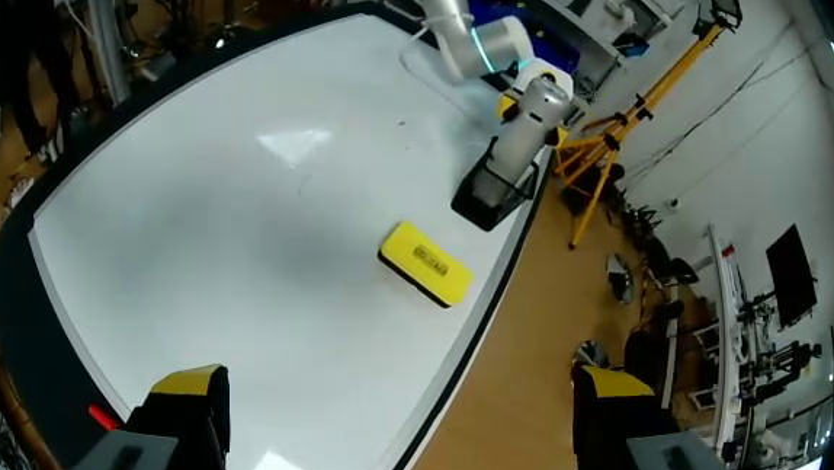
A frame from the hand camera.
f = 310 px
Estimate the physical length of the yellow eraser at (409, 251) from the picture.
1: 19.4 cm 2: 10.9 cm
2

